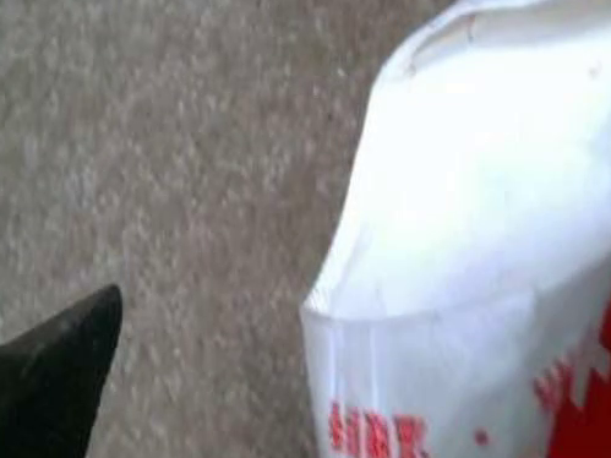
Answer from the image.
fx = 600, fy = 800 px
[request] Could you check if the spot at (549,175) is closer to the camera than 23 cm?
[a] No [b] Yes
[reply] b
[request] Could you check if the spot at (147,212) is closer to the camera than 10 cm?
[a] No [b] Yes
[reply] a
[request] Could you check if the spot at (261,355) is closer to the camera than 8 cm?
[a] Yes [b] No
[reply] b
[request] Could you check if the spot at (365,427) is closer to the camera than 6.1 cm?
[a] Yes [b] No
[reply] b
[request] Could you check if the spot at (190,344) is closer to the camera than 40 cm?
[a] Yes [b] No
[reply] a
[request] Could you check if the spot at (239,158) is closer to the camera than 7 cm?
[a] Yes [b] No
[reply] b
